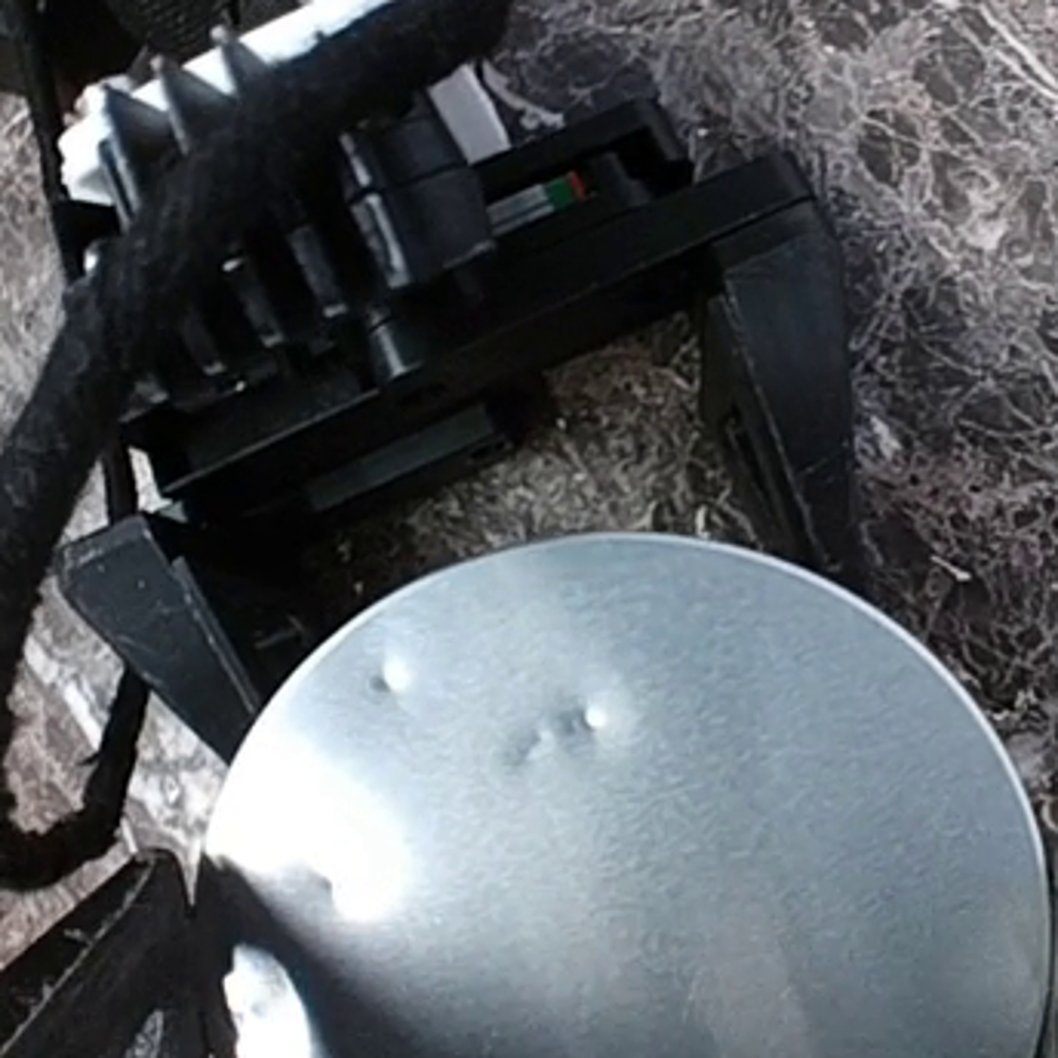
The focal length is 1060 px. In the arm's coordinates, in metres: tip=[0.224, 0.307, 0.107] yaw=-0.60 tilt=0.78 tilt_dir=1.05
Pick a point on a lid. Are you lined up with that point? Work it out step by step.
Lid: pixel (625, 847)
Where the gripper would land, going straight down: (614, 921)
Gap right in the picture ≈ 0.002 m
Gap up in the picture ≈ 0.008 m
Picture right, in the arm's axes = (cos(yaw), sin(yaw)) = (cos(-0.60), sin(-0.60)) = (0.825, -0.565)
Picture up, in the arm's axes = (-sin(yaw), cos(yaw)) = (0.565, 0.825)
Move = gap right · picture right + gap up · picture up = 0.002 · (0.825, -0.565) + 0.008 · (0.565, 0.825) = (0.006, 0.005) m
Goal = tip + move = (0.224, 0.307) + (0.006, 0.005) = (0.230, 0.312) m
Length of the move = √(0.006² + 0.005²) = 0.008 m
Lined up (within 0.02 m)? 0.008 < 0.02, so yes
